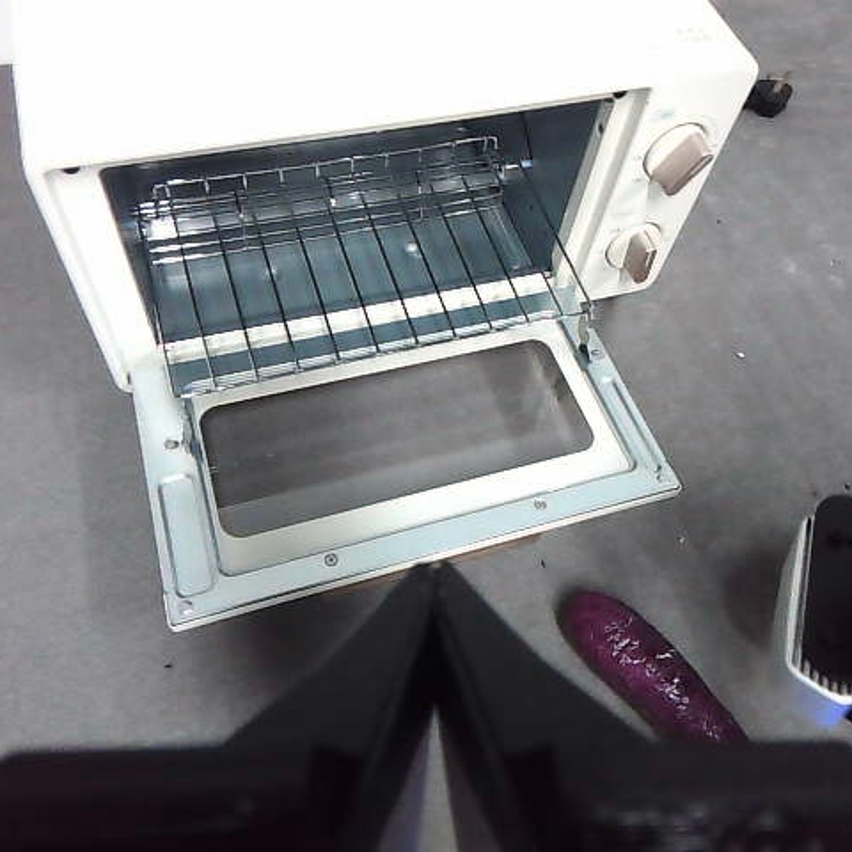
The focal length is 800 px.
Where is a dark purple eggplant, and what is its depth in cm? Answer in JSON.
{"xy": [629, 655], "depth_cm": 44.1}
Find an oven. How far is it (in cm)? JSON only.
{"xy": [345, 226], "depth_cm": 56.3}
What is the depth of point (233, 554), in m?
0.424
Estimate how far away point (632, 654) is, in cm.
44.1
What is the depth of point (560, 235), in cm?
51.4
